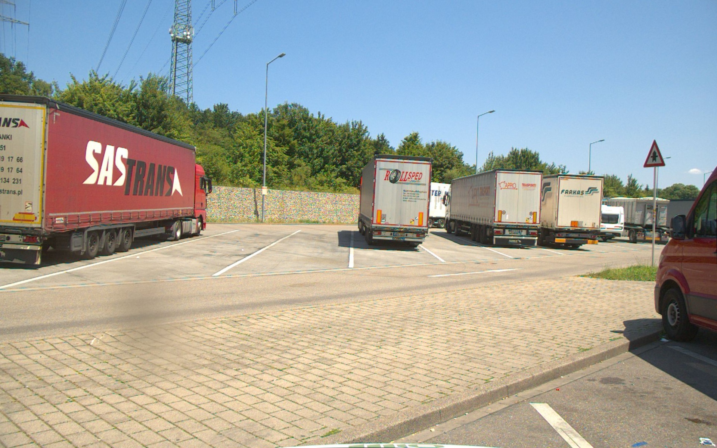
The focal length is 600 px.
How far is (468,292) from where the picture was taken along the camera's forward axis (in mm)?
11536

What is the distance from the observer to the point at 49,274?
14338 millimetres

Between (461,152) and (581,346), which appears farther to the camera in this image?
(461,152)

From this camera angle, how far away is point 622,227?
44.9m

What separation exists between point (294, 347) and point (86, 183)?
1276 centimetres

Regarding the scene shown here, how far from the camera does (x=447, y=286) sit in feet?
44.5

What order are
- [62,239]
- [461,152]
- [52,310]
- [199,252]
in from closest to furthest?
[52,310] < [62,239] < [199,252] < [461,152]

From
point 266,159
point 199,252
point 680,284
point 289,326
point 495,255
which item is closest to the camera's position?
point 289,326

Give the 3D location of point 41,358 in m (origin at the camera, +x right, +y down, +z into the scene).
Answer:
(-3.04, 1.24, 5.68)

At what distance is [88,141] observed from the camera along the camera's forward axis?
16830mm

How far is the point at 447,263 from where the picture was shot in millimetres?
21559

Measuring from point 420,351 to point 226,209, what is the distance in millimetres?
41434

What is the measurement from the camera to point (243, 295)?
11.3 metres

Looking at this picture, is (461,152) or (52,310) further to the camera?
(461,152)

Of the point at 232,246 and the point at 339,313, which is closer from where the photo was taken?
the point at 339,313

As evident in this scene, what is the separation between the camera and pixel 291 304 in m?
10.3

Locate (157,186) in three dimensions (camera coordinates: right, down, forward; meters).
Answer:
(-7.85, -1.21, 22.94)

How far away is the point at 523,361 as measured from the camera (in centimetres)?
623

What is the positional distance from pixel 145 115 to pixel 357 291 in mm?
36265

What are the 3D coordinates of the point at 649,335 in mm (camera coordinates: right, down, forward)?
(3747, 1442, 7915)

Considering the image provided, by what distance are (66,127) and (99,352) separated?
421 inches

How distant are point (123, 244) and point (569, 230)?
26113 mm

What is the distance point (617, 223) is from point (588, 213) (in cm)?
1353
